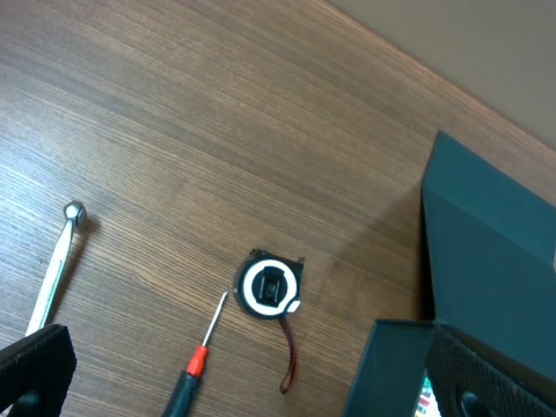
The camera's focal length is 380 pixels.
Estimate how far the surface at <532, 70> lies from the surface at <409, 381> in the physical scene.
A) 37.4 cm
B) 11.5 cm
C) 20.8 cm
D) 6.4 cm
A
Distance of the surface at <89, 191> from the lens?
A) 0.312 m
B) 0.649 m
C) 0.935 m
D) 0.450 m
A
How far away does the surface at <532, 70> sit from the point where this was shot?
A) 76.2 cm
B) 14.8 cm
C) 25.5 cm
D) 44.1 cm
D
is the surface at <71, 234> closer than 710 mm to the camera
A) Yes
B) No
A
